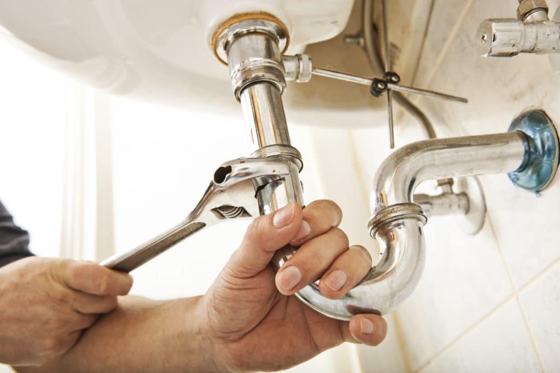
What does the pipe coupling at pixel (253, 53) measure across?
I'd estimate 54 mm.

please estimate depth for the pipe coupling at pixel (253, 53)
The pipe coupling at pixel (253, 53) sits about 542 mm away.

